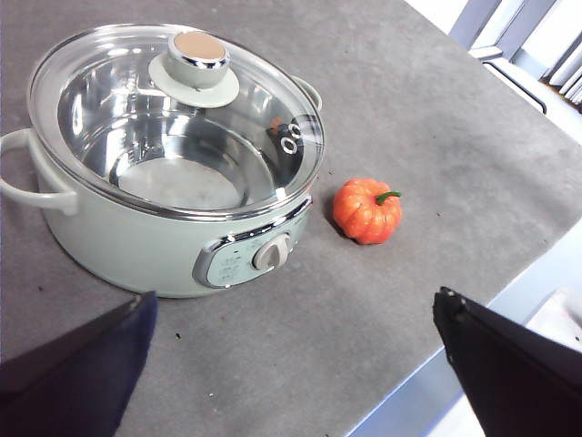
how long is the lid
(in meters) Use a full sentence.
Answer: The real-world length of the lid comes to approximately 0.230m.
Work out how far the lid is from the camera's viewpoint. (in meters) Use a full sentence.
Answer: The distance from the camera to the lid is 0.454m.
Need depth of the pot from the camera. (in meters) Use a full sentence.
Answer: In camera coordinates, the pot has a depth of 0.309m.
